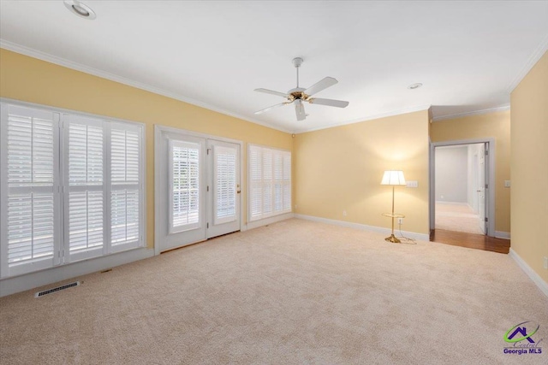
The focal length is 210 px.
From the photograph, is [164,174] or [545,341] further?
[164,174]

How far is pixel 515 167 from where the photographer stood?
122 inches

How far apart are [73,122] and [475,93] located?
20.1 feet

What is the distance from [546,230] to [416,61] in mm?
2395

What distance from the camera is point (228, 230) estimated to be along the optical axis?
14.9ft

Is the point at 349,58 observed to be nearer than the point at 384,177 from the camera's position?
Yes

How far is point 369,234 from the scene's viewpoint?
4543 mm

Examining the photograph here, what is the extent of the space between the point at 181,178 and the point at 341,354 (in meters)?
3.32

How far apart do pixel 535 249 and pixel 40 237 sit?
19.3 feet

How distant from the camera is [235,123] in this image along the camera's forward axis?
15.4 ft

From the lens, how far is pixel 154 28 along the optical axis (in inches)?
80.4

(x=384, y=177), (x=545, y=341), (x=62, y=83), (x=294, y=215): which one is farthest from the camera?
(x=294, y=215)

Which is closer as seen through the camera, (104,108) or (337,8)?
(337,8)

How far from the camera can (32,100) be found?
239 cm

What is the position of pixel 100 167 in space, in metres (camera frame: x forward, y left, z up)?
(2.78, 2.34, 0.20)

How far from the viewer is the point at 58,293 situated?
2.27 metres

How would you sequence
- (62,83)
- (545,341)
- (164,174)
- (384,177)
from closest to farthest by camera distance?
1. (545,341)
2. (62,83)
3. (164,174)
4. (384,177)

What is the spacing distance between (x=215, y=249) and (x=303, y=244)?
1632 mm

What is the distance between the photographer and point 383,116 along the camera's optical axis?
462 cm

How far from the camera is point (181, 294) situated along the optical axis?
7.43 ft

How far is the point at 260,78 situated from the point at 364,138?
308 cm

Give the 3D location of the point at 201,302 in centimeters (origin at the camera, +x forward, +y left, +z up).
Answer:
(212, 75, -124)

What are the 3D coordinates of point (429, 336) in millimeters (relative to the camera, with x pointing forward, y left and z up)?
(1645, -1241, -1230)
